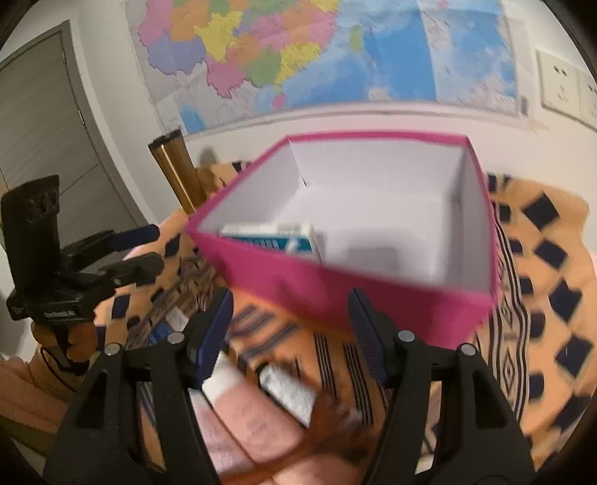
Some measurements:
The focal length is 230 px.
Taking the spot at pixel column 310, row 376 as the reference, the spot at pixel column 231, row 81 is farther away by 8.3 inches.
From the look of it, the spot at pixel column 369, row 236 is 11.3 inches from the camera.
The spot at pixel column 305, row 412 is at a depth of 5.7 inches.
The spot at pixel column 369, row 236 and the spot at pixel column 310, row 376 sit about 7.3 inches from each other.
